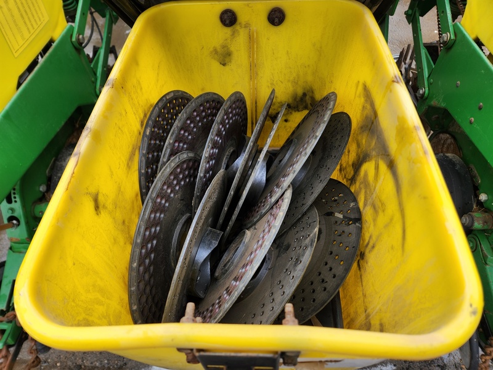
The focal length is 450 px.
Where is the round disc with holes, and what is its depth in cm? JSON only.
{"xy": [160, 237], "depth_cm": 62.0}
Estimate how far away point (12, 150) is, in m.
0.713
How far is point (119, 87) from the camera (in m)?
0.666
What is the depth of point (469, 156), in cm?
76.9
